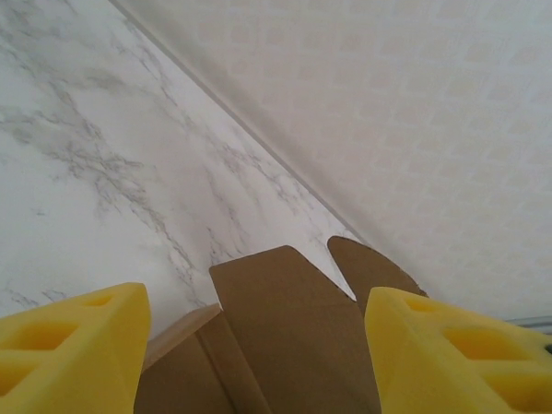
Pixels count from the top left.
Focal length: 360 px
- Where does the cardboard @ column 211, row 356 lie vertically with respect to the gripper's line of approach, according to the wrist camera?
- Jog 9.7 inches down.
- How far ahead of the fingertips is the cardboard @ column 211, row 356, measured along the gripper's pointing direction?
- About 6.3 inches, forward only.
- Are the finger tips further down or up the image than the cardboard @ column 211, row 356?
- In the image, the finger tips appear further up.
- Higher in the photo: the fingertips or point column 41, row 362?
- The fingertips are higher in the photo.
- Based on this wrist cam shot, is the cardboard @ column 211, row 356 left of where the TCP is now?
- Yes.
